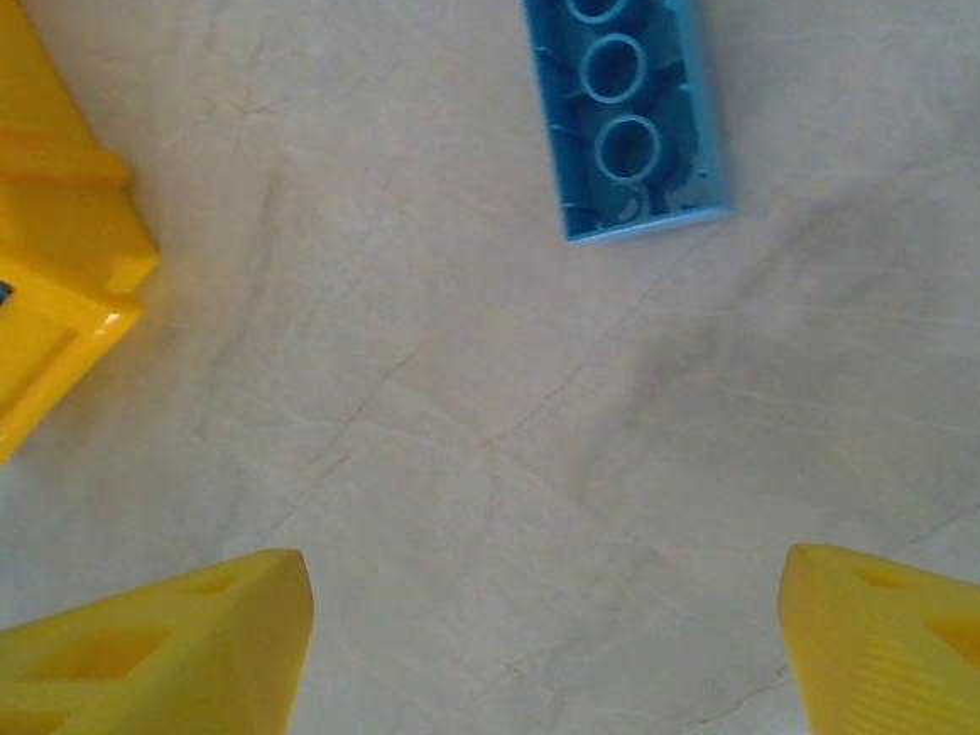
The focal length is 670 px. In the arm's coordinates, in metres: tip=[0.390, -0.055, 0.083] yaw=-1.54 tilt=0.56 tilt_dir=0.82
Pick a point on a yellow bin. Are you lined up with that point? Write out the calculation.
Yellow bin: pixel (76, 249)
Where the gripper would land: (663, 458)
Gap right in the picture ≈ -0.166 m
Gap up in the picture ≈ 0.053 m
Picture right, in the arm's axes = (cos(yaw), sin(yaw)) = (cos(-1.54), sin(-1.54)) = (0.031, -1.000)
Picture up, in the arm's axes = (-sin(yaw), cos(yaw)) = (1.000, 0.031)
Move = gap right × picture right + gap up × picture up = -0.166 × (0.031, -1.000) + 0.053 × (1.000, 0.031) = (0.048, 0.168) m
Target = tip + move = (0.390, -0.055) + (0.048, 0.168) = (0.438, 0.113) m
Length of the move = √(0.048² + 0.168²) = 0.175 m
Lined up (within 0.02 m)? 0.175 ≥ 0.02, so no
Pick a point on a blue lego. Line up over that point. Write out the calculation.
Blue lego: pixel (632, 108)
Where the gripper would land: (663, 458)
Gap right in the picture ≈ -0.002 m
Gap up in the picture ≈ 0.077 m
Picture right, in the arm's axes = (cos(yaw), sin(yaw)) = (cos(-1.54), sin(-1.54)) = (0.031, -1.000)
Picture up, in the arm's axes = (-sin(yaw), cos(yaw)) = (1.000, 0.031)
Move = gap right × picture right + gap up × picture up = -0.002 × (0.031, -1.000) + 0.077 × (1.000, 0.031) = (0.077, 0.004) m
Target = tip + move = (0.390, -0.055) + (0.077, 0.004) = (0.467, -0.051) m
Length of the move = √(0.077² + 0.004²) = 0.077 m
Already lined up (within 0.02 m)? 0.077 ≥ 0.02, so no
